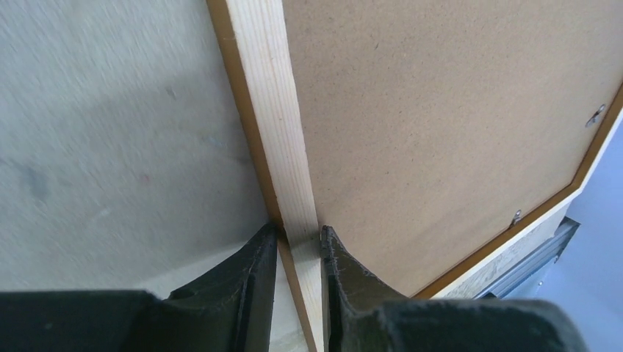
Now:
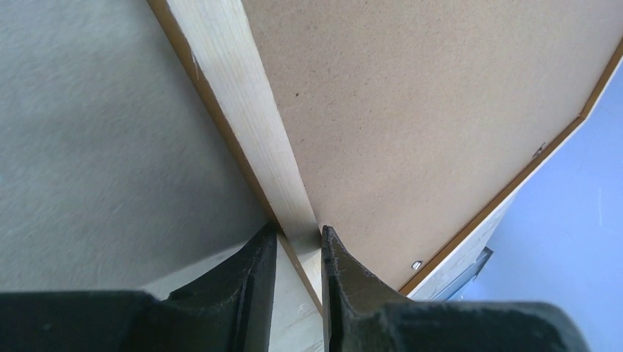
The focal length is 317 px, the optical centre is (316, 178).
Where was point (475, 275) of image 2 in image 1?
[557, 255]
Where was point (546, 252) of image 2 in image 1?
out of view
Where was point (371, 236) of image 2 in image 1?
[333, 162]
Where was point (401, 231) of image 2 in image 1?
[395, 162]
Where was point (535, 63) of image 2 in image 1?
out of view
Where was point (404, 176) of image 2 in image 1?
[363, 50]
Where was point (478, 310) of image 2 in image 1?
on the gripper
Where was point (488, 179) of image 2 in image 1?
[545, 93]
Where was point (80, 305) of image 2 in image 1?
on the gripper
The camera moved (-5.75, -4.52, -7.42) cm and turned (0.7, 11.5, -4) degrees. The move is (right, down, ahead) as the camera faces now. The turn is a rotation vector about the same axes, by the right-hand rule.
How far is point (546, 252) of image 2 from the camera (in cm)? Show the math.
Match in image 1: out of view, so can't triangulate
Depth by eye ≈ 55.9 cm
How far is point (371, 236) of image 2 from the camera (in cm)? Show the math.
Match in image 1: (333, 162)
Lens distortion: small
Without the rotation = (333, 162) rotated by (-0.7, -11.5, 4) degrees = (270, 165)
Shift in x = 270 − 371 = -101 px
Pixels from centre = 270 − 316 = -46 px
Depth = (focal length × move right − pixels from centre × move ahead) ÷ shift = (317 × (-5.75) − (-46) × (-7.42)) ÷ (-101) = (-1822.75 − 341.32) ÷ (-101) = -2164.07 ÷ (-101) = 21.4 cm
